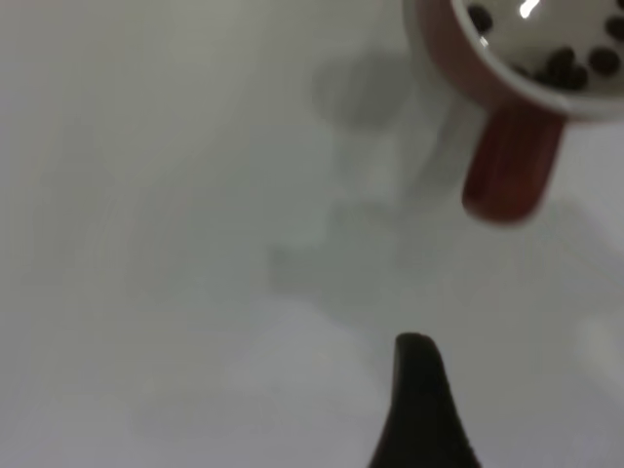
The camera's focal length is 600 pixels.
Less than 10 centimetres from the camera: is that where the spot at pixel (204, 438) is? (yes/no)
No

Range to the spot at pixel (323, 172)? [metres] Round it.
0.27 metres.

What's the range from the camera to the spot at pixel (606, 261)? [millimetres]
Depth: 258 millimetres.

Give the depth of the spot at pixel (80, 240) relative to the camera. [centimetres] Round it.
I'd say 30 centimetres.

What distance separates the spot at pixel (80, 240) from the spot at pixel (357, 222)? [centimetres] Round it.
Straight line: 14 centimetres.

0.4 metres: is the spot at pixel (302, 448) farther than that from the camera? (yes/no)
No

